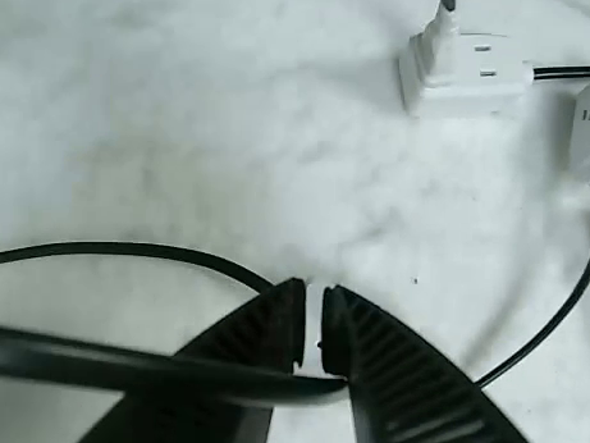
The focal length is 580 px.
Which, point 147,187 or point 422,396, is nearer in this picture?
point 422,396

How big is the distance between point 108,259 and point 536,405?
0.171m

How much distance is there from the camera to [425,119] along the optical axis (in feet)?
0.810

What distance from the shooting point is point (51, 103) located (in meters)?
0.239

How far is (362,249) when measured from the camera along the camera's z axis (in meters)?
0.229

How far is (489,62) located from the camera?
0.233m

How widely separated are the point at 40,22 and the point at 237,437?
22.0cm

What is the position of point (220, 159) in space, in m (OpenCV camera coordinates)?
(-0.030, -0.025, 0.237)

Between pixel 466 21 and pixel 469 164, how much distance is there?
0.233ft

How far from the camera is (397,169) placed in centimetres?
24.0

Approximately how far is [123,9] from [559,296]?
0.718 feet

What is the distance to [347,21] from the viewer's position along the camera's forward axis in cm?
25.8

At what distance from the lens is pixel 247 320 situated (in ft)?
0.395

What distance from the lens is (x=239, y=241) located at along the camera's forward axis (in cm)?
22.7

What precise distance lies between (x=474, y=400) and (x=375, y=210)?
0.464 feet

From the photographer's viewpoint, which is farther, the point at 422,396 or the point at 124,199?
the point at 124,199

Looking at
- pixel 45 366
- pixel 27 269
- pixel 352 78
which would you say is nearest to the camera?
pixel 45 366

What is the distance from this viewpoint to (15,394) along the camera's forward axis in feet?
0.674

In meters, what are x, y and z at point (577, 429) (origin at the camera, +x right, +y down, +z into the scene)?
(0.107, 0.079, 0.216)

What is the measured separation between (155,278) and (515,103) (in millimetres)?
168

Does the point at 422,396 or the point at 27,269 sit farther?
the point at 27,269

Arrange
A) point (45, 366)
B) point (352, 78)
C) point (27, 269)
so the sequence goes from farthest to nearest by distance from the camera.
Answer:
point (352, 78), point (27, 269), point (45, 366)

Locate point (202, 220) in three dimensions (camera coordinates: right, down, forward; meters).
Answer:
(-0.036, 0.000, 0.228)
